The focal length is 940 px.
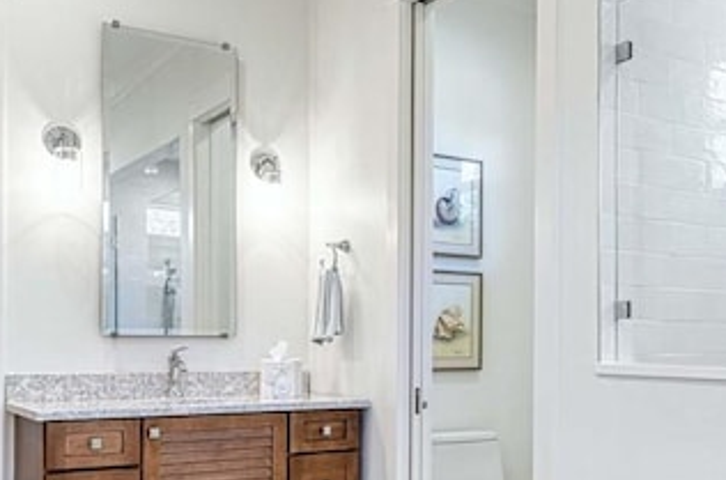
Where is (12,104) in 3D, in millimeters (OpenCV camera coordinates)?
(-1184, -452, 3406)

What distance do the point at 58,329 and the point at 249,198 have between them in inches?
34.1

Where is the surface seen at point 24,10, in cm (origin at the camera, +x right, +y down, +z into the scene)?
(-115, -78, 346)

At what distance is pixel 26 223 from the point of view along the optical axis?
3.39 metres

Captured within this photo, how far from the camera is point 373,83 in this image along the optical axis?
3533 millimetres

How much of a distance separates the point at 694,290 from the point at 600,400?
0.39 metres

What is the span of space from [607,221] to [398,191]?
104 cm

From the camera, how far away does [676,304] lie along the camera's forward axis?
2407 mm

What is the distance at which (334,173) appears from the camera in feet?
12.3

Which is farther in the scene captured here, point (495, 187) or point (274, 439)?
point (495, 187)

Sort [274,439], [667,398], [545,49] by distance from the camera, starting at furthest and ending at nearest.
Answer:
[274,439]
[545,49]
[667,398]

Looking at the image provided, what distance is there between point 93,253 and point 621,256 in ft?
6.40

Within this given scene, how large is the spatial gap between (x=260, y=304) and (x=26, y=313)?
853mm

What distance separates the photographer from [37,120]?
11.3 ft

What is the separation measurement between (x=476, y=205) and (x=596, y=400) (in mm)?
1969

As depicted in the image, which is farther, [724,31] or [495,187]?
[495,187]

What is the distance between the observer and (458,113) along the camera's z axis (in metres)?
4.27

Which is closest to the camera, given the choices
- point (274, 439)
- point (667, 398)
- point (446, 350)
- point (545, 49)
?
point (667, 398)

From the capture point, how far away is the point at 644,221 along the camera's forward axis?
2.45 m

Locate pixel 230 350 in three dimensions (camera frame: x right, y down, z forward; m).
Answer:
(-0.51, 0.43, 3.69)

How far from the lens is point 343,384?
3591 mm

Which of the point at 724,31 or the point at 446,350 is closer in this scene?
the point at 724,31

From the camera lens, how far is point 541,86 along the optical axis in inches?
104
